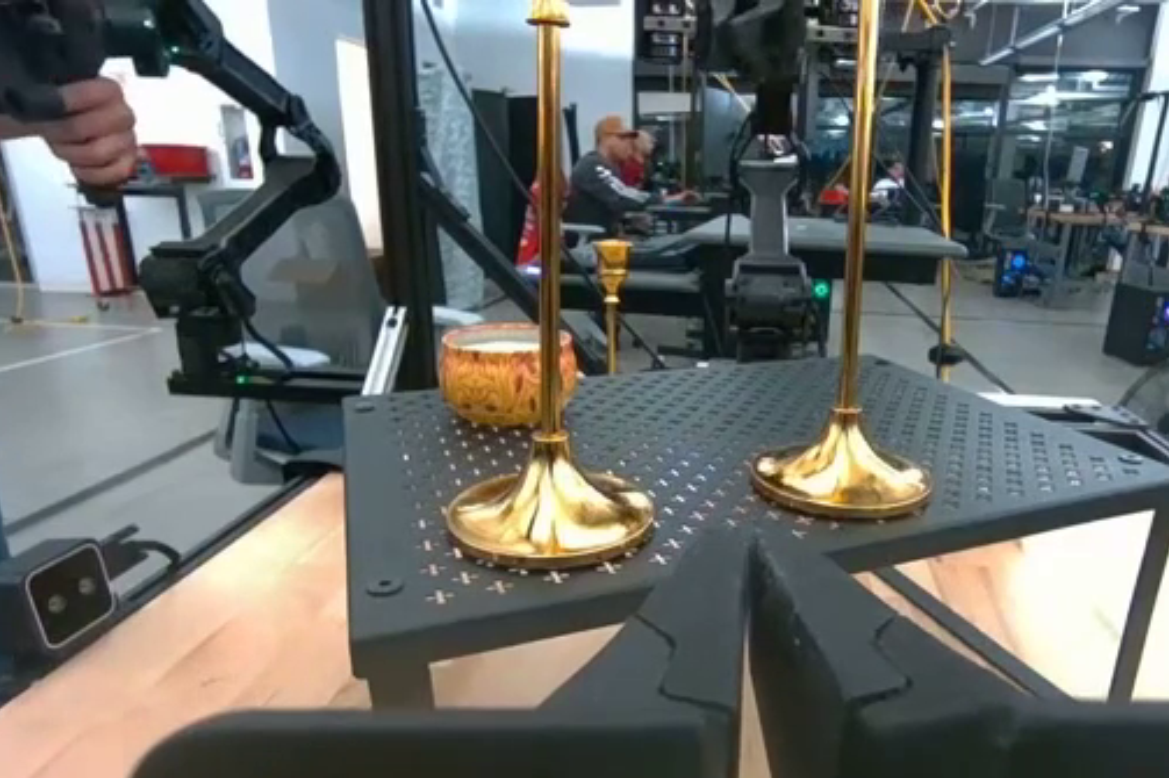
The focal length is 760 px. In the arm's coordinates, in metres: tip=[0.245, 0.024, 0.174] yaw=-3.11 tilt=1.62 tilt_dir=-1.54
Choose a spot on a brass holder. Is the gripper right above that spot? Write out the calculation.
Brass holder: at (549, 519)
Spot straight below the gripper: below the picture
Gap right in the picture ~ -0.047 m
Gap up in the picture ~ 0.110 m
Picture right, in the arm's axes = (cos(yaw), sin(yaw)) = (cos(-3.11), sin(-3.11)) = (-1.000, -0.032)
Picture up, in the arm's axes = (-sin(yaw), cos(yaw)) = (0.032, -1.000)
Move = gap right * picture right + gap up * picture up = -0.047 * (-1.000, -0.032) + 0.110 * (0.032, -1.000) = (0.051, -0.108) m
Target = tip + move = (0.245, 0.024) + (0.051, -0.108) = (0.296, -0.084) m
Length of the move = sqrt(0.051**2 + (-0.108)**2) = 0.119 m
Lined up (within 0.02 m)? 0.119 >= 0.02, so no
